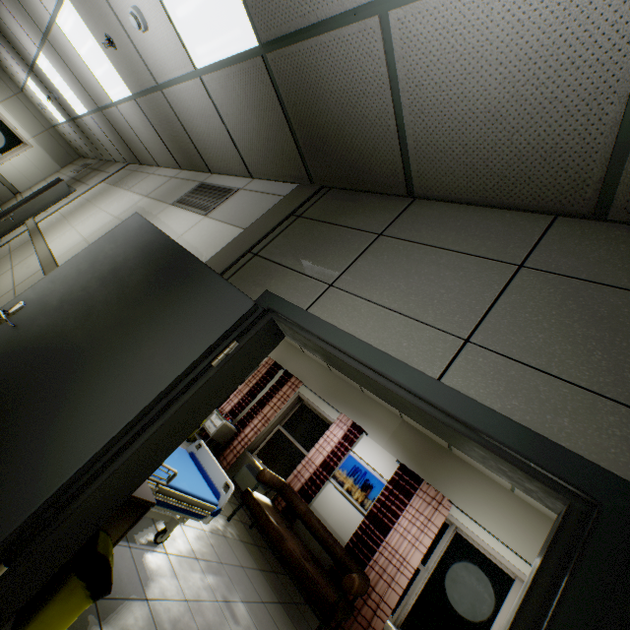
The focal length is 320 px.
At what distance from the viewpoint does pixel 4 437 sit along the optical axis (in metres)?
1.62

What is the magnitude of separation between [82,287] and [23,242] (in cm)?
492

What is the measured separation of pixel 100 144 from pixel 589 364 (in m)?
9.38

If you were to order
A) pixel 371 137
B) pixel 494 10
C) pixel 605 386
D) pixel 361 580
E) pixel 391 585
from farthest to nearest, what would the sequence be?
pixel 391 585 → pixel 361 580 → pixel 371 137 → pixel 494 10 → pixel 605 386

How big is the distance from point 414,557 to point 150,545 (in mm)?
3775

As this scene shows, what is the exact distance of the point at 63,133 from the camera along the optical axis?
9539 millimetres

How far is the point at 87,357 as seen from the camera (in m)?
1.80

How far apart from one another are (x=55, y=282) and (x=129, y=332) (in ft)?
2.77

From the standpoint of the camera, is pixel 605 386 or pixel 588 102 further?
pixel 588 102

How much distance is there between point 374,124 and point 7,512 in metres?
2.74

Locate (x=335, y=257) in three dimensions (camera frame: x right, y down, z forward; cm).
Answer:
(13, -37, 202)

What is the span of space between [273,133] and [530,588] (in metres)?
3.02

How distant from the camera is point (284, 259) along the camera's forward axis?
86.9 inches

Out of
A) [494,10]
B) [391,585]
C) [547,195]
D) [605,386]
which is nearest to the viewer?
[605,386]

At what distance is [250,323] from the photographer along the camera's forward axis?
1.84m

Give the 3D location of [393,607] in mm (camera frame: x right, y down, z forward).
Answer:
(1107, 4144, 4457)

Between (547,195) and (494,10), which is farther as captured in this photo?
(547,195)

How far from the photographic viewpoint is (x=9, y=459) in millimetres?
1556

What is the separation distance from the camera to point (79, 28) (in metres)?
3.73

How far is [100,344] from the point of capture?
1842 millimetres

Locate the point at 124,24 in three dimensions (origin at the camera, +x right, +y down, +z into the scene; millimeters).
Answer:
(-1821, -2781, 3012)

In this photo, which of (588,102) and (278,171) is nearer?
(588,102)

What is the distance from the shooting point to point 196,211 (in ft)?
11.2
